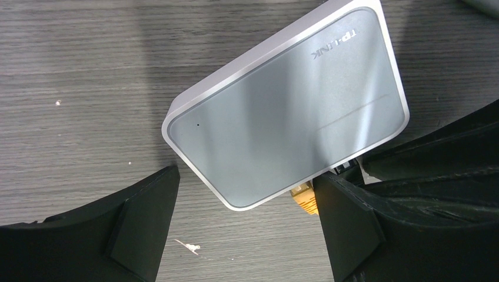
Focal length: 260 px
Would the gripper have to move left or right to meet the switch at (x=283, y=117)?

right

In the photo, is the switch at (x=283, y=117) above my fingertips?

yes

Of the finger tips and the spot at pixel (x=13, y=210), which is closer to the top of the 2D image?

the finger tips

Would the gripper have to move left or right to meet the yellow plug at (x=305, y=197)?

right

